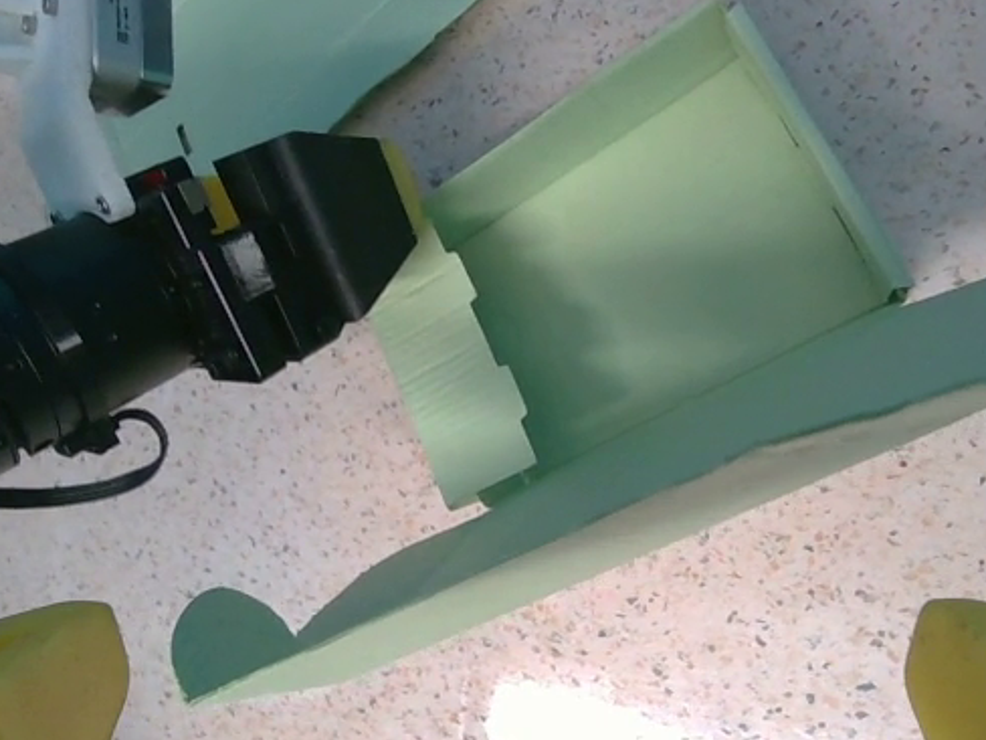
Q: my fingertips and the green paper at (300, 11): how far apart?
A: Distance is 0.360 m.
